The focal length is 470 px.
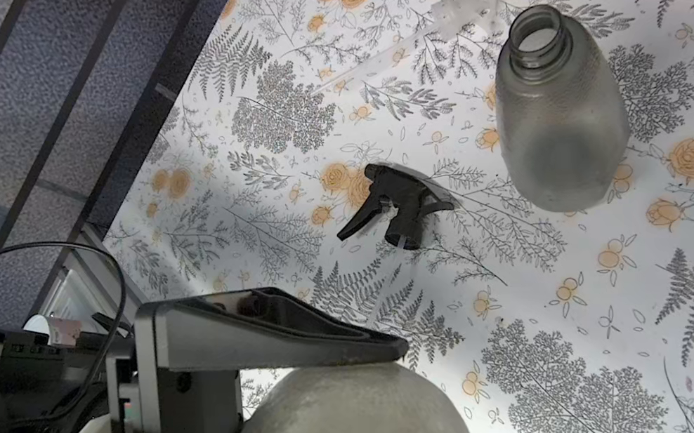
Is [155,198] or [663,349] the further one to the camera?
[155,198]

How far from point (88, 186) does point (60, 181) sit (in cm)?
3.8

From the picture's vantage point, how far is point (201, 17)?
0.70 m

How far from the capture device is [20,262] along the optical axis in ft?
2.14

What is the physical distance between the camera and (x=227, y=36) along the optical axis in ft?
2.10

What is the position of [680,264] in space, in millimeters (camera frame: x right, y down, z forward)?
(220, 31, 315)

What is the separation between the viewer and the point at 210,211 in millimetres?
563

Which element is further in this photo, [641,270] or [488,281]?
[488,281]

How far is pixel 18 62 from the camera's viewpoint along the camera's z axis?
1.850 feet

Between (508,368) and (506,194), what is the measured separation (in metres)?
0.13

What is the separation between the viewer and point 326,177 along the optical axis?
48.8 centimetres

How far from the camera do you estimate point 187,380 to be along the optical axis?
0.17 meters

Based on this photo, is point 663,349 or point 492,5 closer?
point 663,349

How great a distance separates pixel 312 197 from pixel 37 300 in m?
0.49

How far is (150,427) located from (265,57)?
49.9cm

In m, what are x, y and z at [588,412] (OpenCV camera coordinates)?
(0.164, 0.126, 0.315)

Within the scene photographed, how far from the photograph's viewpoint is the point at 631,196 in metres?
0.34

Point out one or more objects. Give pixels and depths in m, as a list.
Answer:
- black spray nozzle (396, 196): 0.422 m
